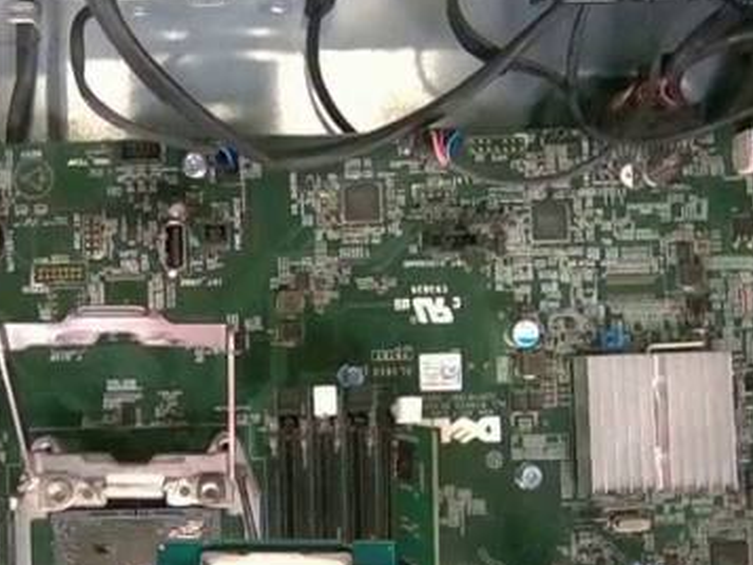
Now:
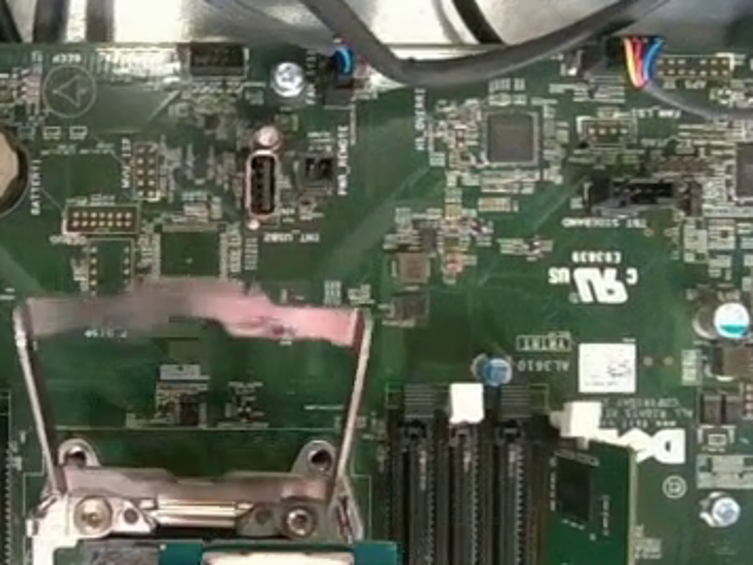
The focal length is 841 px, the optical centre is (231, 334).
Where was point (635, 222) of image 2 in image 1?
[458, 262]
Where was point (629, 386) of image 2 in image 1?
[457, 385]
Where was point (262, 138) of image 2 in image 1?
[174, 212]
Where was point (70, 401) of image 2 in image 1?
[40, 407]
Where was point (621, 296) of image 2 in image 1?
[448, 317]
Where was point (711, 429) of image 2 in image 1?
[520, 415]
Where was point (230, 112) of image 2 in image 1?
[153, 191]
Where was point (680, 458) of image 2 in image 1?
[497, 438]
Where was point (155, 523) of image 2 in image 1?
[105, 498]
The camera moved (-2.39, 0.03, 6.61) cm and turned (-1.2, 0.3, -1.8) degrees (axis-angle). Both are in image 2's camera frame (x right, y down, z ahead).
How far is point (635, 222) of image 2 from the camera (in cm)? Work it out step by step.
Same point in image 1: (458, 262)
Lens distortion: small
Corrected for the turn = (458, 262) rotated by (1.2, -0.3, 1.8) degrees = (456, 251)
Parallax in x = 456 - 635 = -179 px
Pixels from centre = 456 - 231 = 225 px
Depth = (focal length · move right - pixels from centre · move ahead) / parallax = (841 · (-2.39) - 225 · 6.61) / (-179) = (-2009.99 - 1487.25) / (-179) = -3497.24 / (-179) = 19.5 cm
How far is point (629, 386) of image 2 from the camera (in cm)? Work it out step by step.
Same point in image 1: (457, 385)
Lens distortion: small
Corrected for the turn = (457, 385) rotated by (1.2, -0.3, 1.8) degrees = (451, 374)
Parallax in x = 451 - 629 = -178 px
Pixels from centre = 451 - 231 = 220 px
Depth = (focal length · move right - pixels from centre · move ahead) / parallax = (841 · (-2.39) - 220 · 6.61) / (-178) = (-2009.99 - 1454.2) / (-178) = -3464.19 / (-178) = 19.5 cm
